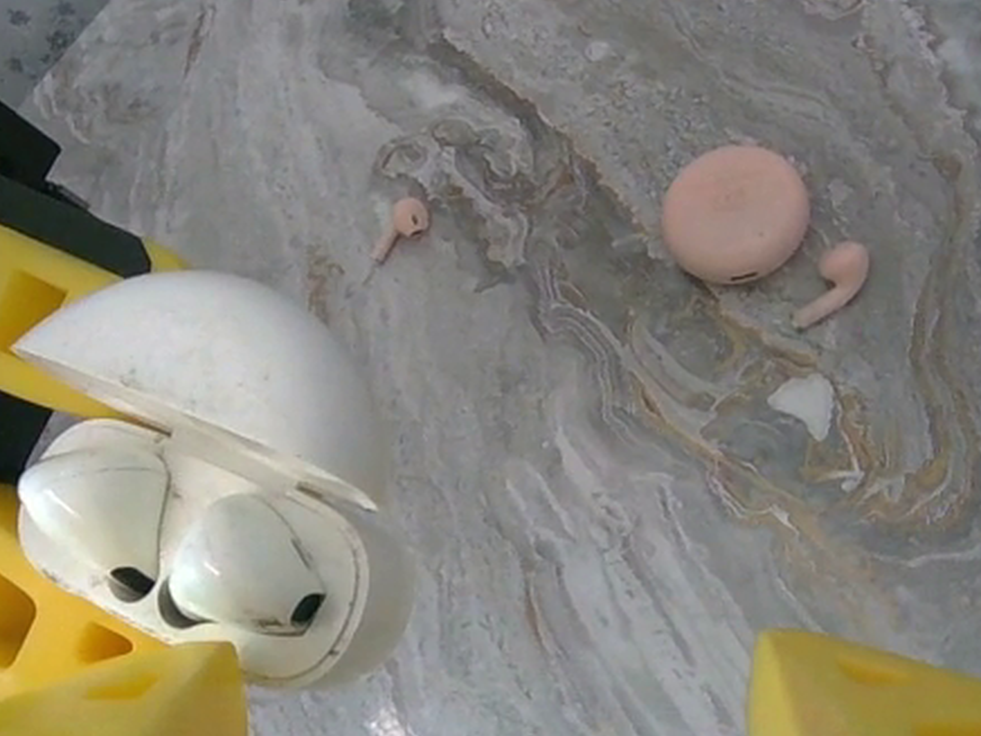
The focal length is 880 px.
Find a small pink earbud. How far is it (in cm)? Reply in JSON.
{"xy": [410, 214], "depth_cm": 37.1}
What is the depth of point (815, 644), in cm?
8.5
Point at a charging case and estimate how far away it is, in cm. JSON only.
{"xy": [241, 395], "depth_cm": 8.5}
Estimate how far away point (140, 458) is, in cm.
9.9
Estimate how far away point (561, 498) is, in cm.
30.3
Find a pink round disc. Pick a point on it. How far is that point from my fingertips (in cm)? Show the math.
Where the fingertips would meet: pixel (496, 678), depth ≈ 9.3 cm
Pink round disc: pixel (736, 208), depth ≈ 29.2 cm
Forward = object depth - fingertip depth = 29.2 - 9.3 = 19.9 cm
Right of the fingertips ≈ 8.2 cm
Down from the fingertips ≈ -8.1 cm
Straight-line distance = √(forward² + right² + down²) = √(19.9² + 8.2² + (-8.1)²) = 23.0 cm
